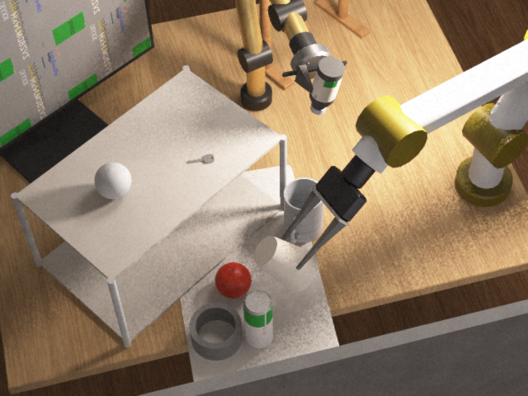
**Could you estimate how far the spot at pixel <71, 115> is from the camera? Reply in plain English.**
That's 2.29 m.

**Could you estimate how far the ball located at <112, 181> is from the camera? Reply in plain English.**
That's 1.82 m.

**Could you estimate how far the mug located at <311, 219> is from the camera? Reply in plain English.**
That's 2.02 m.

